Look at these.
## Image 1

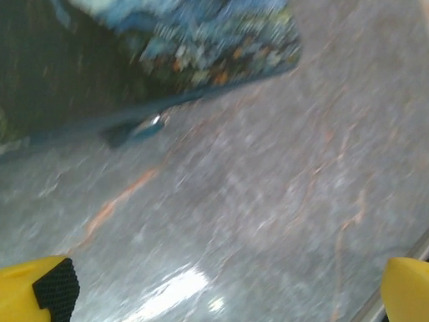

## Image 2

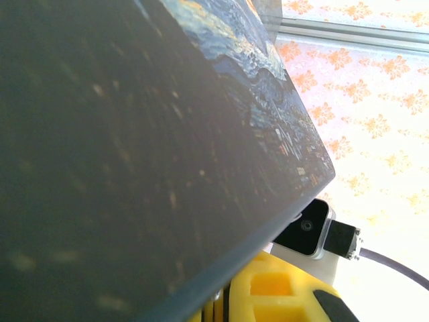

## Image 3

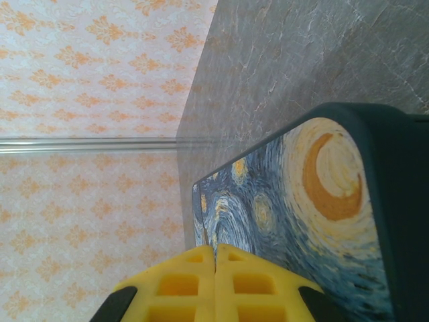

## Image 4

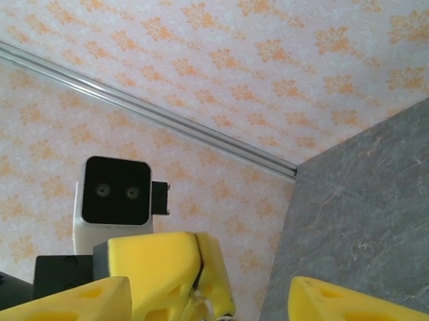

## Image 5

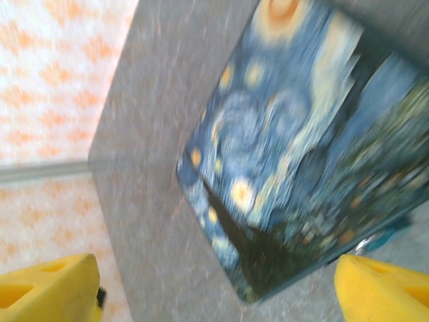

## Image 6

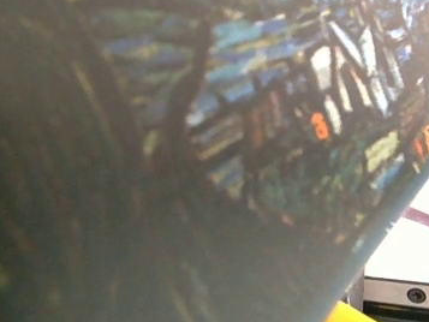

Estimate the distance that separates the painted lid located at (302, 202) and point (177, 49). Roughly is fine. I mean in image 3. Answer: 46 centimeters
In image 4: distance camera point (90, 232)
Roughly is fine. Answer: 19 centimeters
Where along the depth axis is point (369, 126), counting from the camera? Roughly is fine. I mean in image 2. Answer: 61 centimeters
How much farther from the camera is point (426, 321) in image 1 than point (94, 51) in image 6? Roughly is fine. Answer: 2 centimeters
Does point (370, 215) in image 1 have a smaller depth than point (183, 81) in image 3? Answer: yes
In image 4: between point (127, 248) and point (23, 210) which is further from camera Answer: point (23, 210)
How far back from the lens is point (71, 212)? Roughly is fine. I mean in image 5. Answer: 77 centimeters
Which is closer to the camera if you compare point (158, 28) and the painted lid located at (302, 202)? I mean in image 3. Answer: the painted lid located at (302, 202)
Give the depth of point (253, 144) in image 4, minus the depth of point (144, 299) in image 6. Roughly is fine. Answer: 79 centimeters
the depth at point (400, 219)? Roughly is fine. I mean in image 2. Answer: 58 centimeters
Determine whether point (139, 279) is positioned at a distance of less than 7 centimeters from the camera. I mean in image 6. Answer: yes
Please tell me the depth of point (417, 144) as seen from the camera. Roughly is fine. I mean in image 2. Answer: 58 centimeters
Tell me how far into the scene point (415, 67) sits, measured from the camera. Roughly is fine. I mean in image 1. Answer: 46 centimeters
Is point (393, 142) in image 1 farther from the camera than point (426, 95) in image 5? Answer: yes
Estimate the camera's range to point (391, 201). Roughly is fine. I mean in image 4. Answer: 45 centimeters
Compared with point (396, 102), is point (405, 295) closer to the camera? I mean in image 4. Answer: yes
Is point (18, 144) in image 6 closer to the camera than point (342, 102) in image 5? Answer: yes
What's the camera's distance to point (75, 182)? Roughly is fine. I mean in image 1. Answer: 18 centimeters
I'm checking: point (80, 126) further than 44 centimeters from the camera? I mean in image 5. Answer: yes
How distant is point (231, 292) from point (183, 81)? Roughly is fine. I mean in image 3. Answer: 55 centimeters
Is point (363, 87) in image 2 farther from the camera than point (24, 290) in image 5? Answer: yes
